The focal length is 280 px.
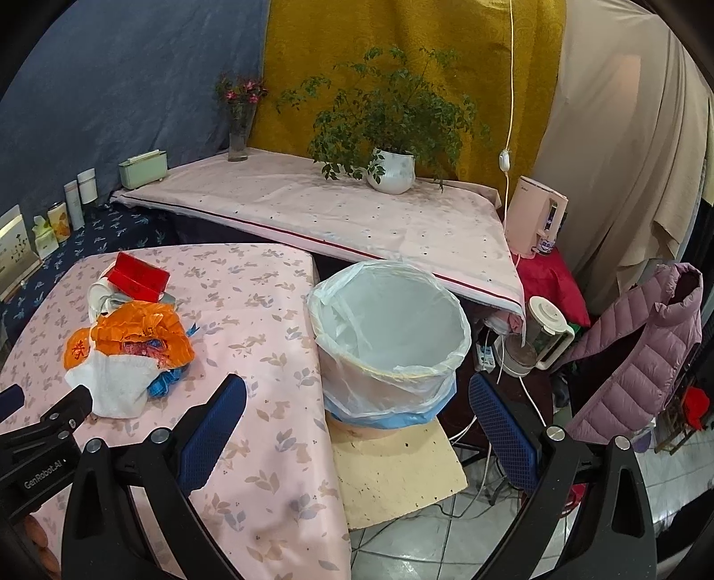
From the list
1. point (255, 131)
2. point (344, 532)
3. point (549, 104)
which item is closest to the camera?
point (344, 532)

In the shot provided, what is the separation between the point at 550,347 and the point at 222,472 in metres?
0.802

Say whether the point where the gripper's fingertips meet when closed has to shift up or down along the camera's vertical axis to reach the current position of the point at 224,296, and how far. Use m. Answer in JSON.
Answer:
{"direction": "up", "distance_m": 0.042}

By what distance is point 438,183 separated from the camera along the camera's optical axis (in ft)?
3.329

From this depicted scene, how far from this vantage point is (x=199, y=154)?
3.458ft

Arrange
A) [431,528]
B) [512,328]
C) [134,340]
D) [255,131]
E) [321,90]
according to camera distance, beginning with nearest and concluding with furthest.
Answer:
[134,340]
[512,328]
[431,528]
[321,90]
[255,131]

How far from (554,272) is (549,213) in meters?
0.188

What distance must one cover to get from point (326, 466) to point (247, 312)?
0.253m

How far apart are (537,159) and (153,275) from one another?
1.102 m

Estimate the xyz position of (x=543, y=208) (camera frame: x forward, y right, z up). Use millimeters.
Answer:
(667, 558, 276)

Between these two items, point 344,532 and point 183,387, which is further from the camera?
point 183,387

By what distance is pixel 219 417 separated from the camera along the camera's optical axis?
82 millimetres

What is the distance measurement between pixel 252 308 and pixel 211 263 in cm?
17.0

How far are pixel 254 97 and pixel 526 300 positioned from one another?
4.269ft

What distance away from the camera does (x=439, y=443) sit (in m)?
0.506

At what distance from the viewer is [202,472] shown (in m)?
0.064

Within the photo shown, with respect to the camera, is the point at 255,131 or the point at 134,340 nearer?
the point at 134,340

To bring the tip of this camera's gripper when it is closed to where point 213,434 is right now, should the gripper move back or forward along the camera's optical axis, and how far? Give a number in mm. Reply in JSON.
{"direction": "back", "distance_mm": 54}

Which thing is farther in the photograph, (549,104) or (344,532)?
(549,104)

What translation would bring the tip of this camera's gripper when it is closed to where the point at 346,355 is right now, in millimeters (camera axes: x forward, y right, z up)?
(206, -16, -32)

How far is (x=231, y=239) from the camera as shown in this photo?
0.660 m

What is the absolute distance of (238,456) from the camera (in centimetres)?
23.0

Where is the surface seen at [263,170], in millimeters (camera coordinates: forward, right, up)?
(929, -363, 493)

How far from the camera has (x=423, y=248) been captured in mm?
557

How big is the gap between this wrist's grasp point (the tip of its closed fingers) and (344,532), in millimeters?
198

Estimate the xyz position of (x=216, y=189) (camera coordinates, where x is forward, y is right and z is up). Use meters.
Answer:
(0.725, -0.439, 0.342)

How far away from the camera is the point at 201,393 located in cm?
27.7
